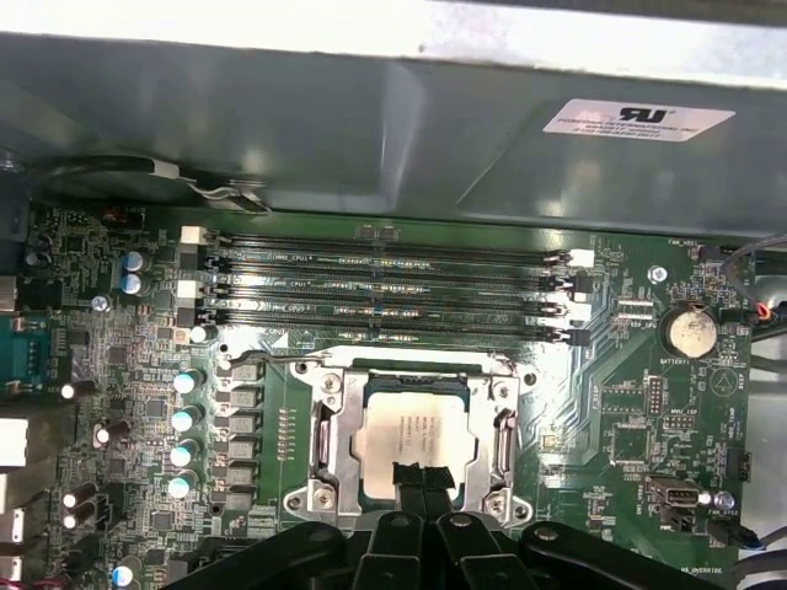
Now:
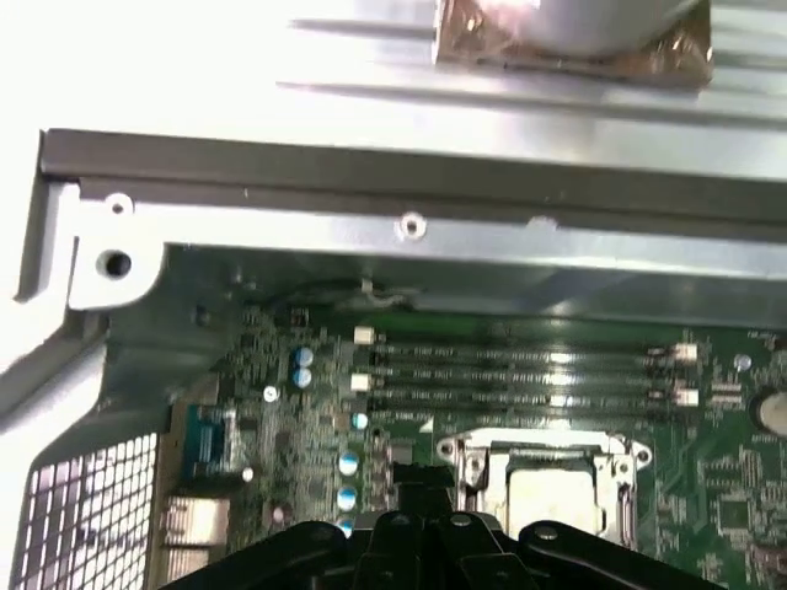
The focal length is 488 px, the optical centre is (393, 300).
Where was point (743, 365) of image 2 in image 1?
[658, 278]
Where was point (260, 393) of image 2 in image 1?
[89, 303]
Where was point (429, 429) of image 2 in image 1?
[283, 345]
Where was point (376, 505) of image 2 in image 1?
[223, 429]
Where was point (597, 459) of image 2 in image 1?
[471, 381]
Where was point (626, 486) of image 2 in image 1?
[506, 411]
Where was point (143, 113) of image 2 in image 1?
out of view
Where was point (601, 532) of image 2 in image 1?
[472, 461]
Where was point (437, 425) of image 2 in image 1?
[292, 341]
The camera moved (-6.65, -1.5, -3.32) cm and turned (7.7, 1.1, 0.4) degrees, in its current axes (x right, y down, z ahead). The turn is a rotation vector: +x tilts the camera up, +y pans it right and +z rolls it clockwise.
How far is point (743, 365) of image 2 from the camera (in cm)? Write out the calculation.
Match in image 1: (658, 278)
Lens distortion: small
With the camera's turn undone = (658, 278) rotated by (-7.7, -1.1, -0.4) degrees = (647, 342)
Parallax in x = 647 − 743 = -96 px
Pixels from centre = 647 − 393 = 254 px
Depth = (focal length × move right − pixels from centre × move ahead) ÷ parallax = (488 × (-6.65) − 254 × (-3.32)) ÷ (-96) = (-3245.2 − (-843.28)) ÷ (-96) = -2401.92 ÷ (-96) = 25.0 cm
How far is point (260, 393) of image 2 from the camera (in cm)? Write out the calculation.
Match in image 1: (89, 303)
Lens distortion: small
With the camera's turn undone = (89, 303) rotated by (-7.7, -1.1, -0.4) degrees = (73, 372)
Parallax in x = 73 − 260 = -187 px
Pixels from centre = 73 − 393 = -320 px
Depth = (focal length × move right − pixels from centre × move ahead) ÷ parallax = (488 × (-6.65) − (-320) × (-3.32)) ÷ (-187) = (-3245.2 − 1062.4) ÷ (-187) = -4307.6 ÷ (-187) = 23.0 cm
